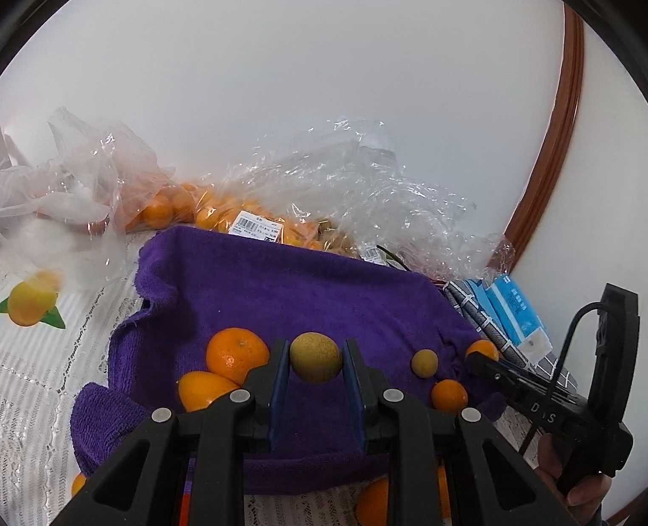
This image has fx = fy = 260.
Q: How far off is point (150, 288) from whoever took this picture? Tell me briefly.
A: It's roughly 5.6 inches from the lens.
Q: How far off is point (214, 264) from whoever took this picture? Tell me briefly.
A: It's roughly 9.0 inches from the lens.
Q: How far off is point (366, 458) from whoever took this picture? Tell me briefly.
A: It's roughly 4.3 inches from the lens.
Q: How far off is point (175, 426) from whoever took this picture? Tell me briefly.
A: It's roughly 2.3 inches from the lens.
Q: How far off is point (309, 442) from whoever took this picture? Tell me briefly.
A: It's roughly 5.3 inches from the lens.
